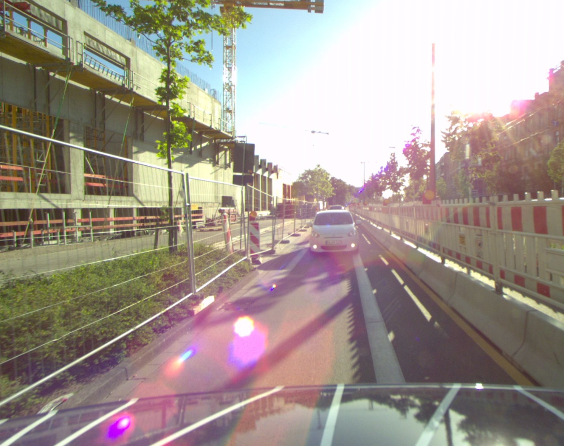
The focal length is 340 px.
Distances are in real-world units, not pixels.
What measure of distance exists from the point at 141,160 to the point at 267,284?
17.9 m

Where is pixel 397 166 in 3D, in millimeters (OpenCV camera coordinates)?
(10993, -5323, 30677)

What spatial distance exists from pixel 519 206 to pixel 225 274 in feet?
196

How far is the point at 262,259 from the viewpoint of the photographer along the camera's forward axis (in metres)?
11.8

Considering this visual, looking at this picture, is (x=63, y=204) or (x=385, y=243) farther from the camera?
(x=63, y=204)

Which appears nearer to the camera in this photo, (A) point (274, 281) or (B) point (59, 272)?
(A) point (274, 281)

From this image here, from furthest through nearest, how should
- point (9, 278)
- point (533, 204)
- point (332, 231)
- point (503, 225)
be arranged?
1. point (533, 204)
2. point (332, 231)
3. point (9, 278)
4. point (503, 225)

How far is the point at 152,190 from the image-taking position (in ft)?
79.2

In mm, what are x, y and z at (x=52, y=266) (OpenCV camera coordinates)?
(-5991, 1144, 10609)

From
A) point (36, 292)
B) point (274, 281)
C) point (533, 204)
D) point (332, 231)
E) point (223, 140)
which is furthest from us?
point (533, 204)

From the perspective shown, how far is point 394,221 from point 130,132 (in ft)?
57.8

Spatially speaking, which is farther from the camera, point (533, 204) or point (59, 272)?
point (533, 204)

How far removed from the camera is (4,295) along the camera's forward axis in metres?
7.22

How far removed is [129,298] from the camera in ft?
16.4

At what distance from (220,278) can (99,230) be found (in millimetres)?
15387

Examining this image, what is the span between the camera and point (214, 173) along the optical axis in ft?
105

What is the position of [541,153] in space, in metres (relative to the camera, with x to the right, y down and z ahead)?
(38.66, -10.22, 44.89)

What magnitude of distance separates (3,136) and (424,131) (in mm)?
21554

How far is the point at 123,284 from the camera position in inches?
231

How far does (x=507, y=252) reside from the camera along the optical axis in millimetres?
3260

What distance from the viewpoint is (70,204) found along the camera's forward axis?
18456 mm

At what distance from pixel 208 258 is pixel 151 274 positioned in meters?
2.13

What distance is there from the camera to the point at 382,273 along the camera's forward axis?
8218mm
